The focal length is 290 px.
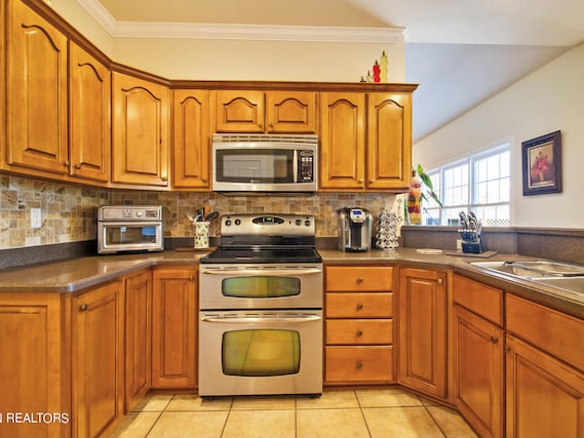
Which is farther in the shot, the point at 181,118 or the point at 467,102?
the point at 467,102

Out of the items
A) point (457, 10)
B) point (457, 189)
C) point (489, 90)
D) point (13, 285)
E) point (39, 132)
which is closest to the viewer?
point (13, 285)

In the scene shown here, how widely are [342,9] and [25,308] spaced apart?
104 inches

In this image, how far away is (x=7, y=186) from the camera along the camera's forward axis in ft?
5.23

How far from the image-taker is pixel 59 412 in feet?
4.03

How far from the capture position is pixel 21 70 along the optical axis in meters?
1.35

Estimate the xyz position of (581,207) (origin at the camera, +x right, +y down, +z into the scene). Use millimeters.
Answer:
(2865, -112, 2762)

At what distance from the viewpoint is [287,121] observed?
220cm

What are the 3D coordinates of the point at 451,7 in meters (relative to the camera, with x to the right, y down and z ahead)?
(1.18, -1.56, 2.10)

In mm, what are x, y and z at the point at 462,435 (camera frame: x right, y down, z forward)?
(913, 1157, 1522)

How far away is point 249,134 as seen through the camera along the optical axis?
2178mm

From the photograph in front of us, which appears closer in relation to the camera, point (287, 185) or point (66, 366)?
point (66, 366)

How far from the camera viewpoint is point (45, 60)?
1.47 meters

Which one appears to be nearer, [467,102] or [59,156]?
[59,156]

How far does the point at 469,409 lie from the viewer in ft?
5.00

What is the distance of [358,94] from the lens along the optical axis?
219 centimetres

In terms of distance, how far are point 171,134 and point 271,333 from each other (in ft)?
5.19

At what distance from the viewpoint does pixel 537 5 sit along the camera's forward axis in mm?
2047

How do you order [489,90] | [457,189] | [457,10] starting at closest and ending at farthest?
[457,10]
[489,90]
[457,189]

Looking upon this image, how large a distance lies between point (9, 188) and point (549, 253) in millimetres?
3066

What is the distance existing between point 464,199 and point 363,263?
4245 mm

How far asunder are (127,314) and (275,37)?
2.36 metres

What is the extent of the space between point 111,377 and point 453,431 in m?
1.82
